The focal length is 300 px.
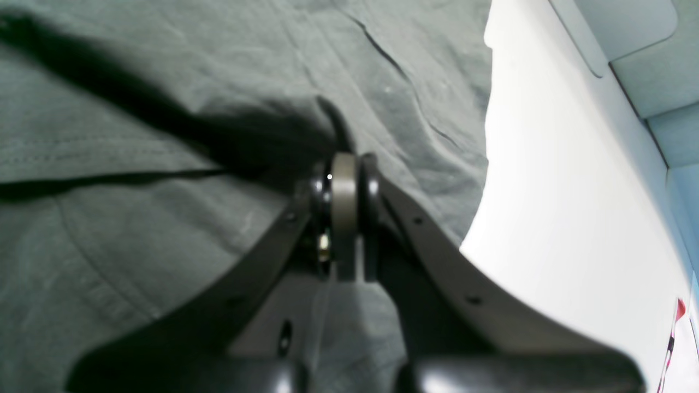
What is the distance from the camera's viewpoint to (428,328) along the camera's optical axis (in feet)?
0.224

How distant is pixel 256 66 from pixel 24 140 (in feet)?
0.308

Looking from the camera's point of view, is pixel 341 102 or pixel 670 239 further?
pixel 670 239

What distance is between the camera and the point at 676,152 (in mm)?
437

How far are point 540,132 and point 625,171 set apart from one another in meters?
0.191

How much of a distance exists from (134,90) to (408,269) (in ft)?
0.423

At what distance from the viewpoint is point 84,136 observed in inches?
4.35

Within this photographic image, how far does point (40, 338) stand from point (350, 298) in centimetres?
11.7

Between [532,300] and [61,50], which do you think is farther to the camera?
[532,300]

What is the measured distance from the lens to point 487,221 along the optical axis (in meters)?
0.217

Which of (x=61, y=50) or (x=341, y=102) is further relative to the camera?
(x=341, y=102)

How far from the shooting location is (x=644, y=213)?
0.382 metres

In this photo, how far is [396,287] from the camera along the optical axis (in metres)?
0.087

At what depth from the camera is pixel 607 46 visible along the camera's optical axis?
0.376 metres

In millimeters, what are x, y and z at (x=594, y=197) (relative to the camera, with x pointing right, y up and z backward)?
(257, 0, -312)

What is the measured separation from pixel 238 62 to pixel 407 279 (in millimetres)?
132

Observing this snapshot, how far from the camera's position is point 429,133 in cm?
19.3

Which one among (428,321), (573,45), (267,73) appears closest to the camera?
(428,321)

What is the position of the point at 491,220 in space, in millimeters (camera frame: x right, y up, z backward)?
(103, -17, -219)

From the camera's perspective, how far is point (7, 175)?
9.8 centimetres

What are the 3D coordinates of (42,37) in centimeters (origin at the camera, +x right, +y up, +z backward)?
(-11.4, 5.9, -10.9)

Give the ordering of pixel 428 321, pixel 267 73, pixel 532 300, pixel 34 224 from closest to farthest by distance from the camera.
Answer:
pixel 428 321 → pixel 34 224 → pixel 267 73 → pixel 532 300

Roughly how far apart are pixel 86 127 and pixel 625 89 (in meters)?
0.569
